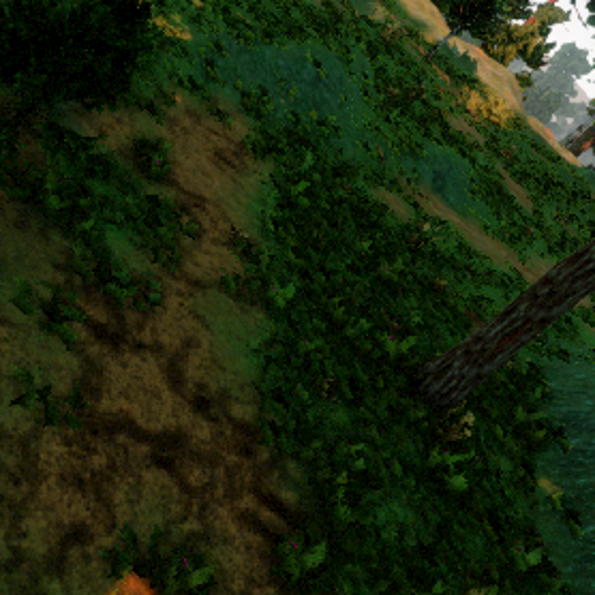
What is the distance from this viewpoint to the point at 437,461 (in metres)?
10.6

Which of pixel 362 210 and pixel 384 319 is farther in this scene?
pixel 362 210

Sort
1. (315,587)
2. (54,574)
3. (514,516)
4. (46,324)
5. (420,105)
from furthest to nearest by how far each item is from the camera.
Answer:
(420,105) → (514,516) → (315,587) → (46,324) → (54,574)

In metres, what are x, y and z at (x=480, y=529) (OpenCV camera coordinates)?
(2.56, 3.10, 10.67)

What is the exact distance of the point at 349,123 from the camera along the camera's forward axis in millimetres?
17567

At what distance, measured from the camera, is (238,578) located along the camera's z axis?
7.54 meters

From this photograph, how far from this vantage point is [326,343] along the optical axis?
11.1 m

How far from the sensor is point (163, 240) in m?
9.76

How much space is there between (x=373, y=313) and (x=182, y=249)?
3.98m

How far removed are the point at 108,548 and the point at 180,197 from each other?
5.78 m

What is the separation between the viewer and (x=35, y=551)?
20.0 ft

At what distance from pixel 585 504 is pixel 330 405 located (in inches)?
194

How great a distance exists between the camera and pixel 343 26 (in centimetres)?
1990

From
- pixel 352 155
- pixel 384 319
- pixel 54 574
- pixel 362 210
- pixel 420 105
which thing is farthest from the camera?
pixel 420 105

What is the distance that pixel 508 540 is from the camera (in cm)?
1088

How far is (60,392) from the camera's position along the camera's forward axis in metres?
7.07

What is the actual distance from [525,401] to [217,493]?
7920mm

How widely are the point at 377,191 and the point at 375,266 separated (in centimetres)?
351

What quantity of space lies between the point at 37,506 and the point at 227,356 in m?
3.49

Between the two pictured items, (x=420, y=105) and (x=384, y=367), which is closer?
(x=384, y=367)

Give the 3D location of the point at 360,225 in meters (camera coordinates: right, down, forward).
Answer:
(1.31, -1.58, 14.35)

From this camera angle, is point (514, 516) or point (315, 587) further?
point (514, 516)

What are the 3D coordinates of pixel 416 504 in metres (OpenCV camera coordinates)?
(1.57, 2.59, 9.96)
